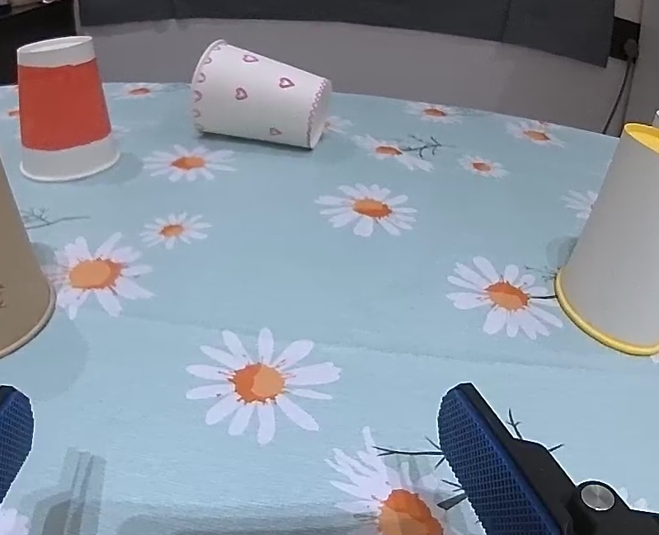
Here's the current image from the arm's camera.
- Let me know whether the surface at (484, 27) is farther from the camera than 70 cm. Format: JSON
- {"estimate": true}
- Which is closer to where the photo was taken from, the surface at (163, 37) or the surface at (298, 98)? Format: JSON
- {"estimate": "surface at (298, 98)"}
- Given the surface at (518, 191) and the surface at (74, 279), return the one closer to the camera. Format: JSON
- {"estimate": "surface at (74, 279)"}
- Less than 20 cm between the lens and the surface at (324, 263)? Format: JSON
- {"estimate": false}
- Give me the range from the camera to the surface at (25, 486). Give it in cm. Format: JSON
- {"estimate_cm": 13.0}
